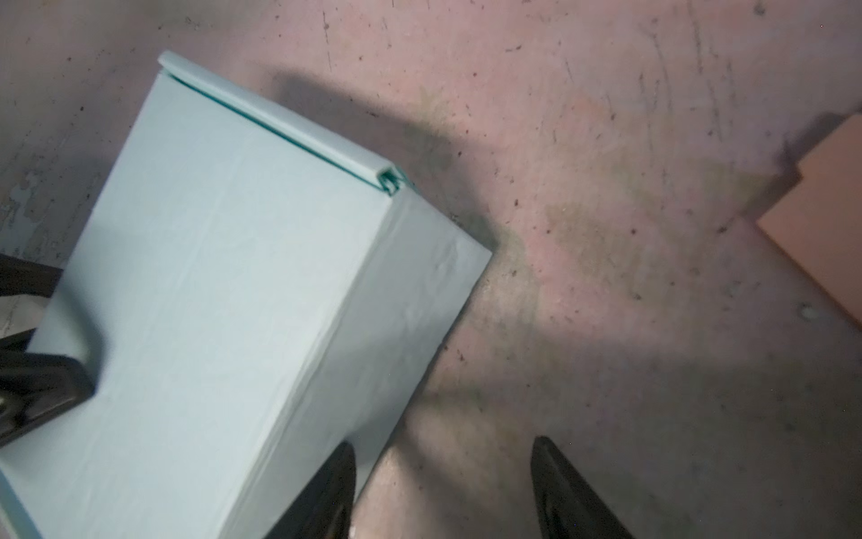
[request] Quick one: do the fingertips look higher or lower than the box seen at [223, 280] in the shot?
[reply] lower
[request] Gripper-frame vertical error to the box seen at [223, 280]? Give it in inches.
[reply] up by 1.9 in
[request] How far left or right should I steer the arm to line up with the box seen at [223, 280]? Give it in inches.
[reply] left by 2.4 in
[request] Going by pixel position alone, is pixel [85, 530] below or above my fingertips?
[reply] below
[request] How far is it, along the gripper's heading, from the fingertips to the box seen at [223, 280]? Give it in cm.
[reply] 1.9 cm
